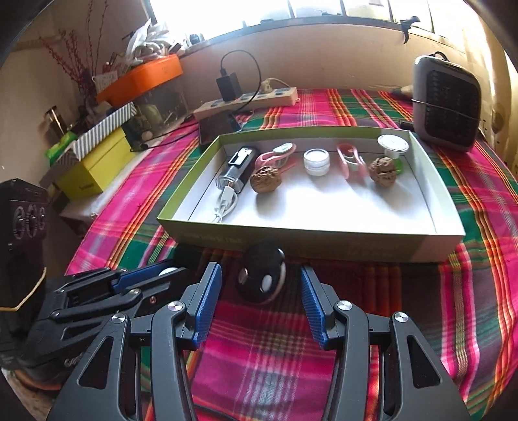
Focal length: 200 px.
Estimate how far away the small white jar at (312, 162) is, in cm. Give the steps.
Actual size ≈ 2.7 cm
Endpoints: (303, 162), (330, 162)
Apparent size = 330 - 303 = 27 px
Depth = focal length × actual size / apparent size = 200 × 2.7 / 27 = 20.0 cm
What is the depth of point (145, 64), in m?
0.331
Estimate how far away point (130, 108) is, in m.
0.368
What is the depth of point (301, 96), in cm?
40.8
